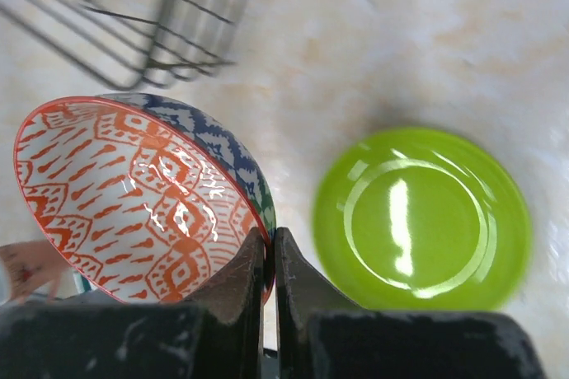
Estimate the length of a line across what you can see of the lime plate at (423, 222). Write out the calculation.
True span ≈ 14.8 cm
Opposite edges: (313, 217), (529, 219)
Span in pixels = √((529 − 313)² + (219 − 217)²) = 216 px
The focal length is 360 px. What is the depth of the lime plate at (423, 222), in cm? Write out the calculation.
Depth = focal length × true span ÷ span in pixels = 360 × 14.8 ÷ 216 = 24.7 cm
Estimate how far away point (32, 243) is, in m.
0.467
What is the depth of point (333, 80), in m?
0.282
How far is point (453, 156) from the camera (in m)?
0.241
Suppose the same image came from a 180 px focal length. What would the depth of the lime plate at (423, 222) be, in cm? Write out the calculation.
Depth = focal length × true span ÷ span in pixels = 180 × 14.8 ÷ 216 = 12.3 cm
